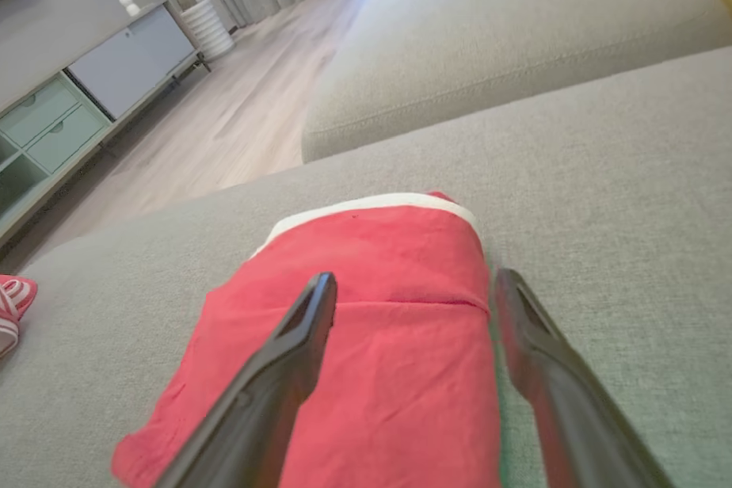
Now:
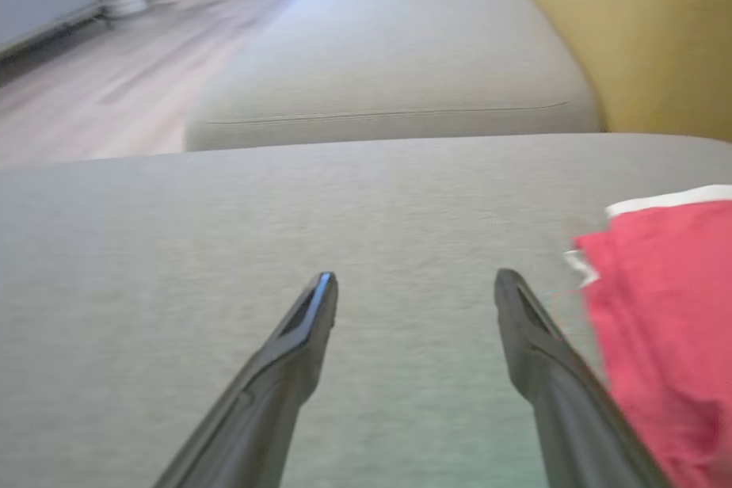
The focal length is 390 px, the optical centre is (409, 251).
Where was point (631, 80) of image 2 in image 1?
out of view
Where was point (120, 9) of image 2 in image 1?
[213, 51]
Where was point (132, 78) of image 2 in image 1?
[237, 109]
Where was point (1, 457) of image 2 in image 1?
hidden
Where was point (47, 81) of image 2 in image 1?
[172, 128]
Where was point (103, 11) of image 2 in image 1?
[200, 57]
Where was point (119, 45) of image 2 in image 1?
[220, 83]
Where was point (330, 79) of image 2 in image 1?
[425, 60]
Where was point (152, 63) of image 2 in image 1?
[250, 92]
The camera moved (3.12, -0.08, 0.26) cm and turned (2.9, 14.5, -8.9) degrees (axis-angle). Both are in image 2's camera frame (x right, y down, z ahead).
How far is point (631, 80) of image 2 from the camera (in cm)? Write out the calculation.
Match in image 1: out of view, so can't triangulate
Depth by eye ≈ 45.0 cm
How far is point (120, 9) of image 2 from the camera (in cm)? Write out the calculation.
Match in image 1: (213, 51)
Lens distortion: too large to triangulate
Depth by eye ≈ 256.7 cm
